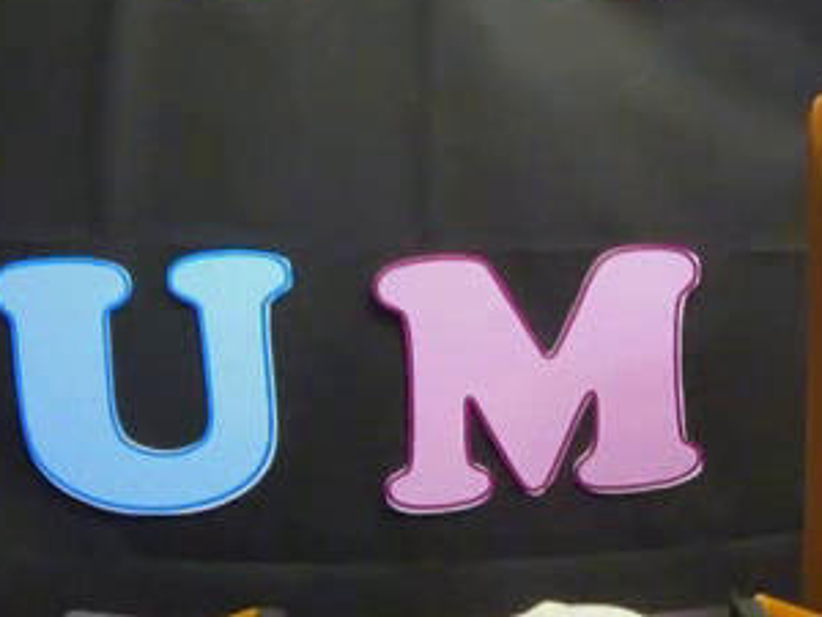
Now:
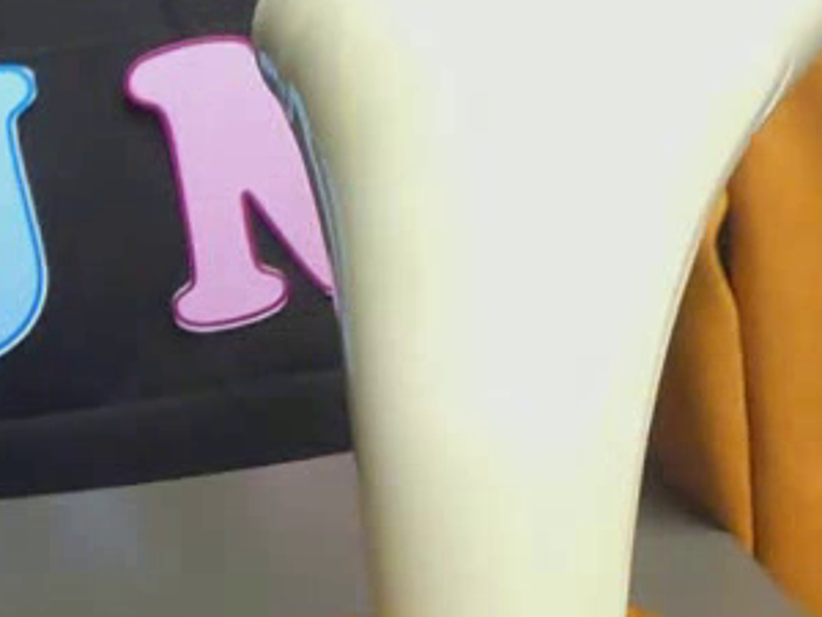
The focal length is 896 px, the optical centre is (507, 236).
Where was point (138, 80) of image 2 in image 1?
[386, 285]
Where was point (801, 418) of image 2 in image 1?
out of view
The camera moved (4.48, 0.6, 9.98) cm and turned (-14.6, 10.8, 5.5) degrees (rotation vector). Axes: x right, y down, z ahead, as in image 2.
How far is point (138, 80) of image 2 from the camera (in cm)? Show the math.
Same point in image 1: (386, 285)
Lens distortion: too large to triangulate
Estimated depth ≈ 78.0 cm
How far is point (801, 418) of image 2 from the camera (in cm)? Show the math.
Same point in image 1: out of view, so can't triangulate
Estimated depth ≈ 40.0 cm
